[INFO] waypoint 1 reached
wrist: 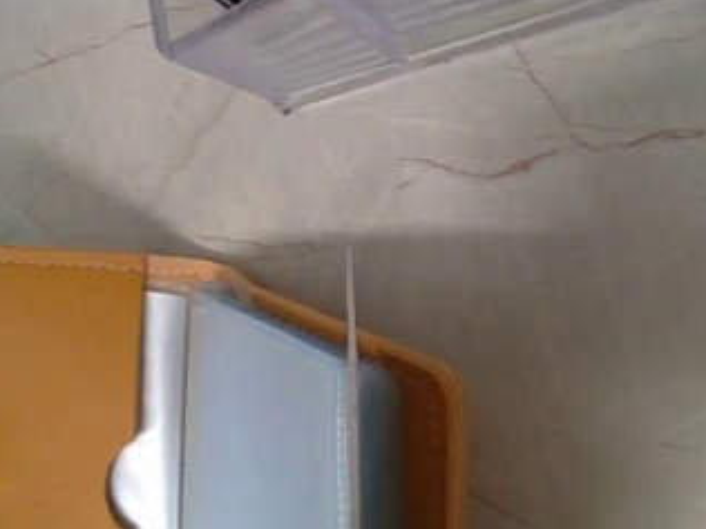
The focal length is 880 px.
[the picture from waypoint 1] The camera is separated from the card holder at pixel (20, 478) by 197 millimeters.
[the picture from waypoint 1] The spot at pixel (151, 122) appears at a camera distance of 197 millimeters.
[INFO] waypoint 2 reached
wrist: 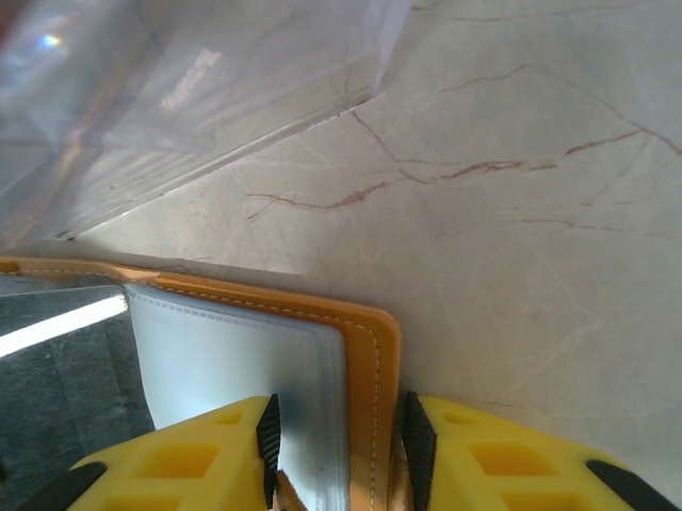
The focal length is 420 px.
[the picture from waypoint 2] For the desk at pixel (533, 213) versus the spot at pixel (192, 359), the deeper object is the spot at pixel (192, 359).
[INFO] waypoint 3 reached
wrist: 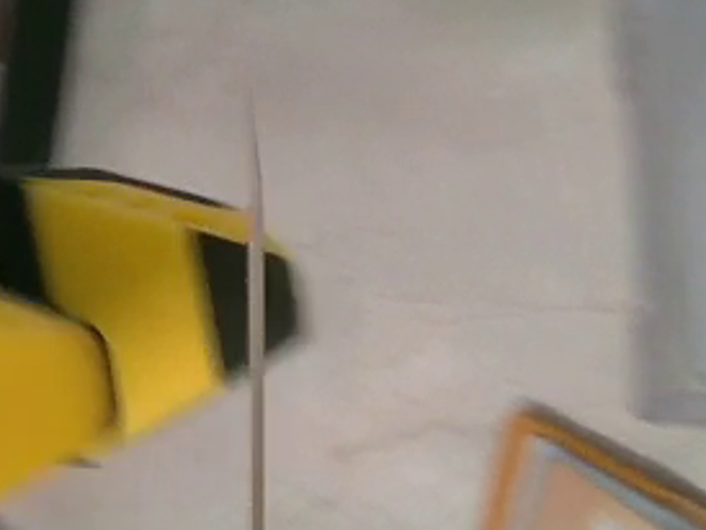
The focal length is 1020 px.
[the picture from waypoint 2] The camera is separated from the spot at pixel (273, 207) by 86 millimeters.
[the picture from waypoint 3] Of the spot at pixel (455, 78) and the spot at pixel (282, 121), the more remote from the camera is the spot at pixel (282, 121).
